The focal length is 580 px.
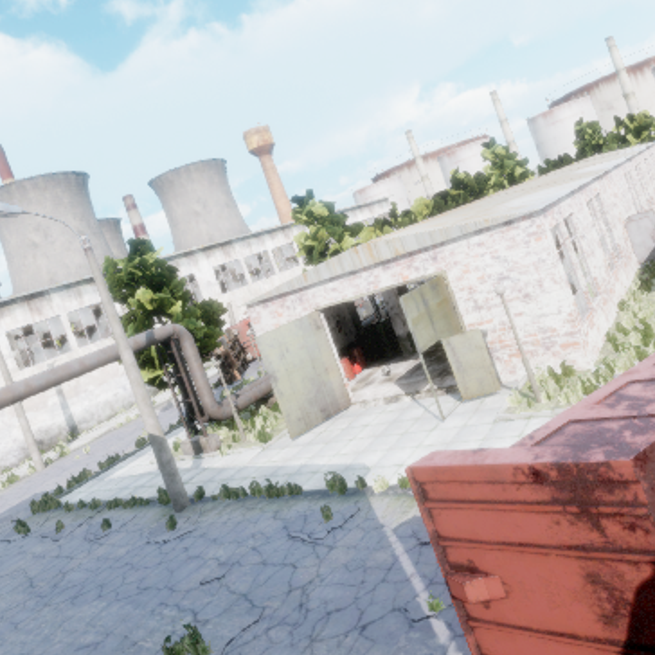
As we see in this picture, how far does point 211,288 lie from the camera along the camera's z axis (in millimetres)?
51031

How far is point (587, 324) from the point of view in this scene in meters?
17.9

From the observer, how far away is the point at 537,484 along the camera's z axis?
20.9 ft

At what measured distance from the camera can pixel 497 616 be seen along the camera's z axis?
7361 millimetres

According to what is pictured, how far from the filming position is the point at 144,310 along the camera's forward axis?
25.1 metres

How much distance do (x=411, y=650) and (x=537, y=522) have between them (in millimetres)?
3855

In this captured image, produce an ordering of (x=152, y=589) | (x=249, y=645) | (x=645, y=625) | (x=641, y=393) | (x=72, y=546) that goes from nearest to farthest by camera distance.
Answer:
(x=645, y=625) → (x=641, y=393) → (x=249, y=645) → (x=152, y=589) → (x=72, y=546)

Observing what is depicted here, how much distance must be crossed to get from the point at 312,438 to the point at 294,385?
1.94 m

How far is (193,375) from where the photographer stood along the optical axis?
2421 centimetres

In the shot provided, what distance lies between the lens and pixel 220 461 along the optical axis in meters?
22.4

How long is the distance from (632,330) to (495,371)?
447 cm

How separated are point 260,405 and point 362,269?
10367 mm

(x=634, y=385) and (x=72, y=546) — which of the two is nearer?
(x=634, y=385)

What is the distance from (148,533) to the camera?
704 inches

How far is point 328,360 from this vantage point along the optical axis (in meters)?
22.3

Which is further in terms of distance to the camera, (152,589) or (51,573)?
(51,573)

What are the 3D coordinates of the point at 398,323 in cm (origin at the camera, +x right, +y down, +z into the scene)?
(333, -35, 2684)

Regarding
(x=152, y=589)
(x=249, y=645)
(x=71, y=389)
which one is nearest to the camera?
(x=249, y=645)

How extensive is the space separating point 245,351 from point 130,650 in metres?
31.8

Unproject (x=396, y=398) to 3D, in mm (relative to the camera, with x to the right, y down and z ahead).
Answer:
(2547, 2436, 21385)

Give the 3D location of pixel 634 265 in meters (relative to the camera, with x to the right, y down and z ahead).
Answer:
(14.67, -3.04, 26.67)

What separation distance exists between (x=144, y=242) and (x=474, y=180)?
41028mm

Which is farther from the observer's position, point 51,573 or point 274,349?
point 274,349
